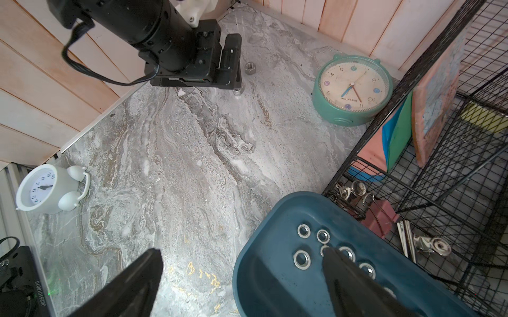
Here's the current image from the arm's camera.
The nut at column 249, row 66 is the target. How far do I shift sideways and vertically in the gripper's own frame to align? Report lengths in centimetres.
right by 0.8 centimetres, then up by 7.8 centimetres
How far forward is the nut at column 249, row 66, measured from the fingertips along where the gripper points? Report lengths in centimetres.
39.6 centimetres
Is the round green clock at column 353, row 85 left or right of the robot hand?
right
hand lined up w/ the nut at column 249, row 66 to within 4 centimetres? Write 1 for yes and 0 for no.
0
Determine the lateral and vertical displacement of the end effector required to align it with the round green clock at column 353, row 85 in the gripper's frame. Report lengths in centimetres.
right by 19.3 centimetres, then up by 5.3 centimetres
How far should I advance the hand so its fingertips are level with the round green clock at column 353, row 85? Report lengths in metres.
0.278 metres
